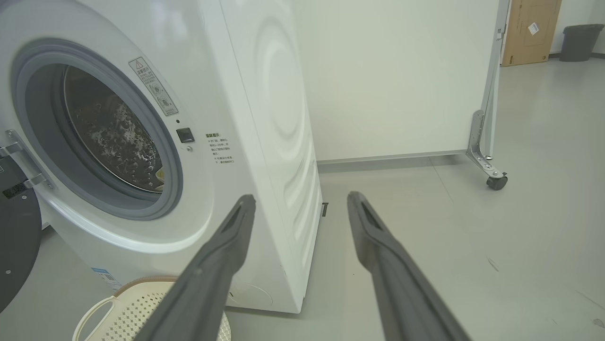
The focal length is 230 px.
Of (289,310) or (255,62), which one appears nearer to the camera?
(255,62)

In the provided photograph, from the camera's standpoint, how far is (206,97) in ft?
0.956

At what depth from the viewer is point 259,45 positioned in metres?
0.368

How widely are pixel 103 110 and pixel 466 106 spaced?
1.090 m

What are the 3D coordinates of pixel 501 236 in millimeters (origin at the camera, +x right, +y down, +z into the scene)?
(565, 193, 642)

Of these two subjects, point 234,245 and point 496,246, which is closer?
point 234,245

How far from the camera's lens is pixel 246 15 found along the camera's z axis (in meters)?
0.329

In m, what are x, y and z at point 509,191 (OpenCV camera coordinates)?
(0.716, 0.079, 0.780)

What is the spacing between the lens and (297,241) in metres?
0.535

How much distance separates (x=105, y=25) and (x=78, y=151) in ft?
1.141

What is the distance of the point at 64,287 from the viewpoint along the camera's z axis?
743 mm

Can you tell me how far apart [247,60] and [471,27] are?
770mm

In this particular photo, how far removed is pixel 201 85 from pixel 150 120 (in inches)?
4.84

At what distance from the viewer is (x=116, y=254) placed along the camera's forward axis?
1.771 feet

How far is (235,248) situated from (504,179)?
3.254 feet

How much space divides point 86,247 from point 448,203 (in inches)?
42.35

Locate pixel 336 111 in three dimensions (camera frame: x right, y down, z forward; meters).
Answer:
(0.130, -0.222, 0.894)

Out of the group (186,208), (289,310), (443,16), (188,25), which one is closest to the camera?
(188,25)

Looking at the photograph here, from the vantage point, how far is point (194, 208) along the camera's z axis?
43.0 centimetres

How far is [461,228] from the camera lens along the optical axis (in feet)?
2.277

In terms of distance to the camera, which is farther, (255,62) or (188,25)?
(255,62)

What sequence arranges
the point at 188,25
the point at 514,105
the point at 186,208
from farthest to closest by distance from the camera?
the point at 514,105
the point at 186,208
the point at 188,25

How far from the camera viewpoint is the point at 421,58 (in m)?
0.766
